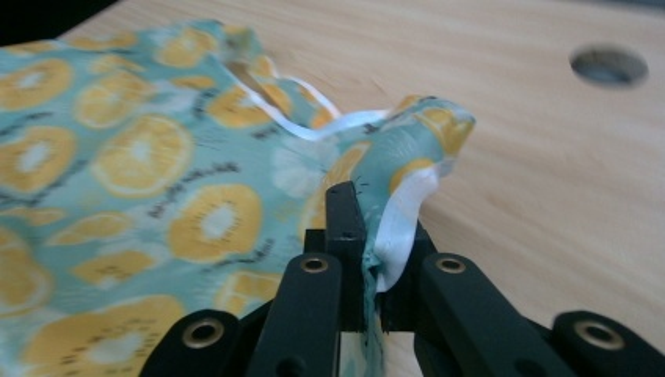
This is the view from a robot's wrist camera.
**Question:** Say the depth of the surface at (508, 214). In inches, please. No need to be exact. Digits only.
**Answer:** 8

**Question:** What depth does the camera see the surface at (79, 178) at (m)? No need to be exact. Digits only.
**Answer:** 0.21

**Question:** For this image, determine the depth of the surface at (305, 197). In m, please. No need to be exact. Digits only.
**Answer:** 0.21

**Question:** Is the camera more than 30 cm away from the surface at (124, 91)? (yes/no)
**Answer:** No

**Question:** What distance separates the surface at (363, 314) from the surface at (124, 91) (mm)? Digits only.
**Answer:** 248

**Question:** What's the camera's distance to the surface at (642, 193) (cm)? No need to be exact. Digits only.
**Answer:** 19

